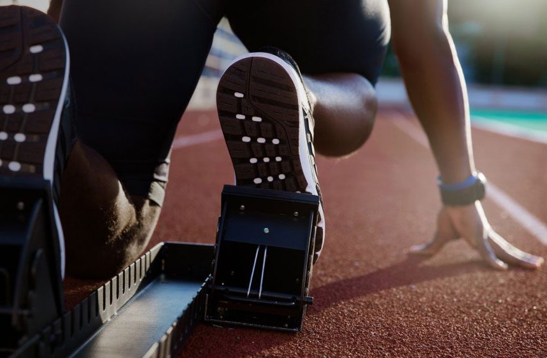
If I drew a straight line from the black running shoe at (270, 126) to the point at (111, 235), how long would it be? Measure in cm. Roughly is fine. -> ~29 cm
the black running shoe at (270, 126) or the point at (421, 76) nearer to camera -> the black running shoe at (270, 126)
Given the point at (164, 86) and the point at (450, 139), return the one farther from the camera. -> the point at (450, 139)
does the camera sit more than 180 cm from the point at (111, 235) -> nope
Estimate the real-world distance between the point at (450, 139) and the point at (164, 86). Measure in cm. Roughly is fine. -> ~46 cm
